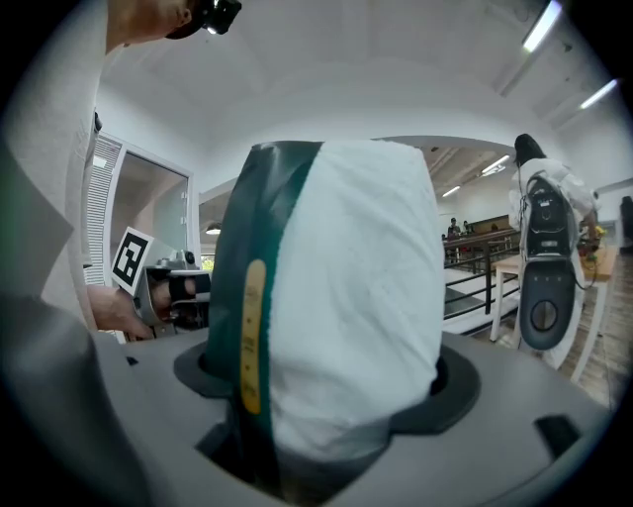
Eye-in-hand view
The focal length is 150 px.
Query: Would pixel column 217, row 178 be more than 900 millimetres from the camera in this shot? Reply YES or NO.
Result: YES
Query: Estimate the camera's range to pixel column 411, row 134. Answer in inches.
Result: 39.5 inches
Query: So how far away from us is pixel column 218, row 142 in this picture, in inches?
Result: 60.1 inches
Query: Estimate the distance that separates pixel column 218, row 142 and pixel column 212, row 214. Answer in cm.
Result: 298.8 centimetres
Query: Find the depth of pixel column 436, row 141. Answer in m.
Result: 1.019 metres
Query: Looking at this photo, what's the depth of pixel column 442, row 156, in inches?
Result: 110.4 inches
